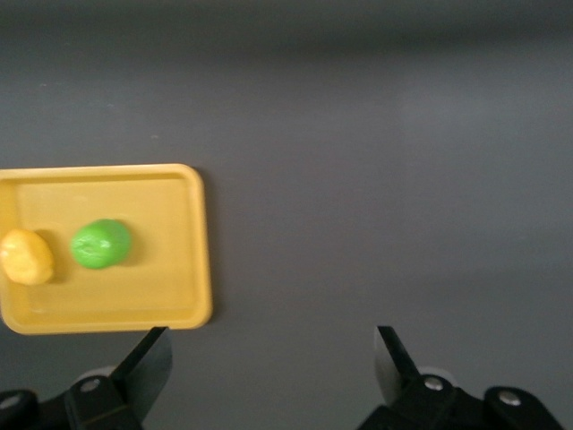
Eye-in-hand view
Question: How much larger is the depth of pixel x=229, y=401 than that of pixel x=235, y=50 (centimetres)?
Answer: 8.1 centimeters

Question: please estimate depth for pixel x=286, y=409
I need it in centimetres.
Answer: 61.6 centimeters

Question: Depth estimate for pixel x=380, y=227, please. I need it in centimetres.
Answer: 57.3 centimeters

Question: pixel x=138, y=310 further than 30 centimeters from cam
True or false?
Answer: True

